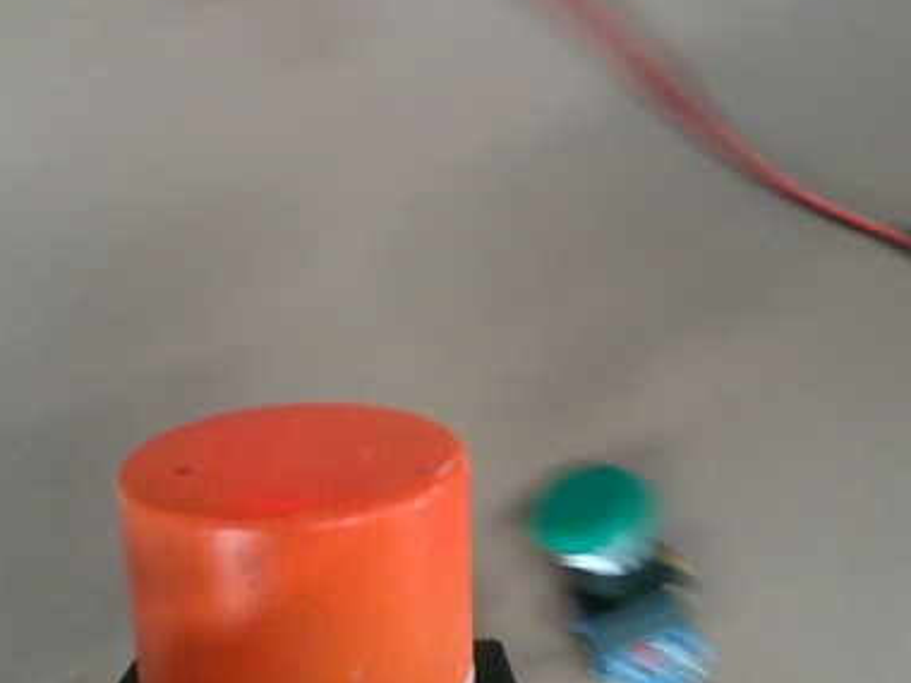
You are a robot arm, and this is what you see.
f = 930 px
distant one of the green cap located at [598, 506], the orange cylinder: green cap
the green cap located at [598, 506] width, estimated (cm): 4.0
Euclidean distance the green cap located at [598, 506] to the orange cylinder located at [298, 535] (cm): 20.6
